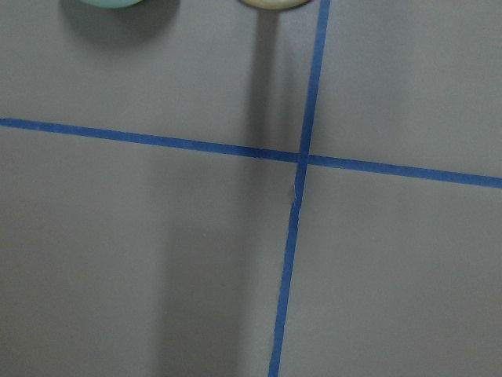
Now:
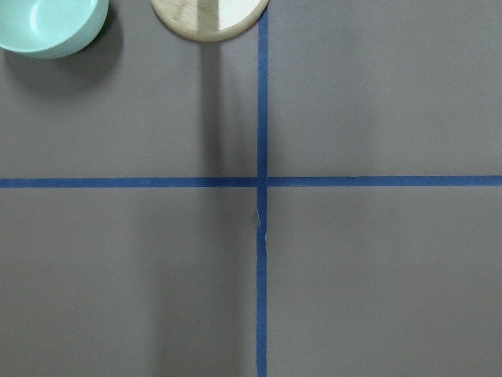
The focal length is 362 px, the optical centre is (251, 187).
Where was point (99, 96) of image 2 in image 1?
[150, 51]
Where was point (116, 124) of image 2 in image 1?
[164, 82]
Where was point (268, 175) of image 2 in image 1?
[310, 153]
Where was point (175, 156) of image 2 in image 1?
[219, 122]
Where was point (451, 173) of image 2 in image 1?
[494, 175]
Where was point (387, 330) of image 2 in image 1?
[406, 318]
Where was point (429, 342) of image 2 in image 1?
[444, 335]
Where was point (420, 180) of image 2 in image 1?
[462, 177]
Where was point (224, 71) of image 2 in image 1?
[279, 42]
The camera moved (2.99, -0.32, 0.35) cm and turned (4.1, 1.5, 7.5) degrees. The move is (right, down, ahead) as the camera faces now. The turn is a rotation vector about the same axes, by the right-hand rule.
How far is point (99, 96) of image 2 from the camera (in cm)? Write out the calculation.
In image 1: (150, 51)
Lens distortion: small
Corrected for the turn = (150, 51) rotated by (-4.1, -1.5, -7.5) degrees = (127, 93)
Shift in x = 127 - 99 = 28 px
Pixels from centre = 127 - 251 = -124 px
Depth = (focal length * move right - pixels from centre * move ahead) / shift = (362 * 2.99 - (-124) * 0.35) / 28 = (1082.38 - (-43.4)) / 28 = 1125.78 / 28 = 40.2 cm
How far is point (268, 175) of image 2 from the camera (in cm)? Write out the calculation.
In image 1: (310, 153)
Lens distortion: small
Corrected for the turn = (310, 153) rotated by (-4.1, -1.5, -7.5) degrees = (297, 172)
Shift in x = 297 - 268 = 29 px
Pixels from centre = 297 - 251 = 46 px
Depth = (focal length * move right - pixels from centre * move ahead) / shift = (362 * 2.99 - 46 * 0.35) / 29 = (1082.38 - 16.1) / 29 = 1066.28 / 29 = 36.8 cm
